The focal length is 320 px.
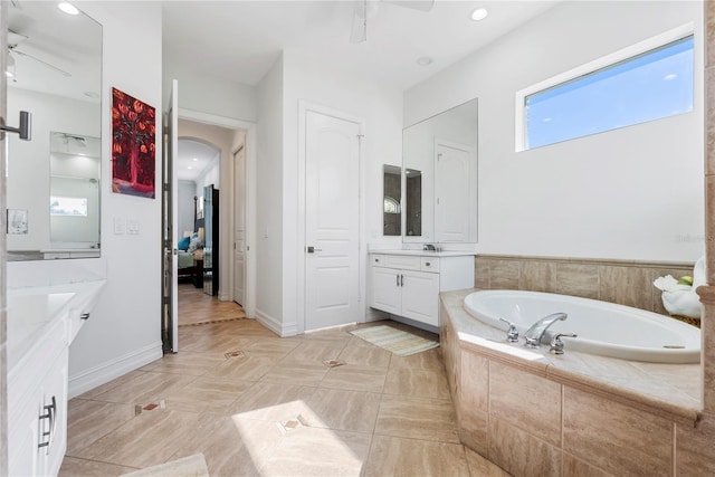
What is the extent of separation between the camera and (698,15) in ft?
6.19

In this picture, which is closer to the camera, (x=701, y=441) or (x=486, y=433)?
(x=701, y=441)

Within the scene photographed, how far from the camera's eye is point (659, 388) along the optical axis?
3.27 ft

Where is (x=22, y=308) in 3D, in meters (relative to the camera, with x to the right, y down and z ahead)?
(-0.89, 0.19, 0.85)

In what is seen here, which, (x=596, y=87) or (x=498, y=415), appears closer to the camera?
(x=498, y=415)

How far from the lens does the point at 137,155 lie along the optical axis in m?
2.32

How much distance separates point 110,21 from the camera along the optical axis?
2.12 meters

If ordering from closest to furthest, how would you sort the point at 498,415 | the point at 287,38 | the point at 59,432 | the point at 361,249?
1. the point at 59,432
2. the point at 498,415
3. the point at 287,38
4. the point at 361,249

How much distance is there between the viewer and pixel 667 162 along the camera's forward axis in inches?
78.1

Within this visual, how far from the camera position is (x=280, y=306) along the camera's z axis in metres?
3.16

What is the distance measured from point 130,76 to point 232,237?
9.21ft

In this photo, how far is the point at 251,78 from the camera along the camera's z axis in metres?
3.67

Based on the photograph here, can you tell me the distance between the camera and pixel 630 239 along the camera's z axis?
2.14 metres

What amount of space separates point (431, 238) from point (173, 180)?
261 cm

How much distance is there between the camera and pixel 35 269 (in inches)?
65.5

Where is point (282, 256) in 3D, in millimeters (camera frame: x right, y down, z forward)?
(-743, 176, 3152)

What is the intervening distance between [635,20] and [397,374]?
2884 millimetres

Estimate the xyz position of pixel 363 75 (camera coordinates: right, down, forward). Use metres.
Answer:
(0.07, -1.86, 3.64)

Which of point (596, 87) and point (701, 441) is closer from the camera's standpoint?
point (701, 441)

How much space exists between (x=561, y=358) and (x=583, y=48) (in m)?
2.39

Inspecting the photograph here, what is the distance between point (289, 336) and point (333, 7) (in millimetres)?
2913

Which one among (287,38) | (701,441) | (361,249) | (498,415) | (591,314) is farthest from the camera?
(361,249)

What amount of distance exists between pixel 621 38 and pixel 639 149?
0.80 meters
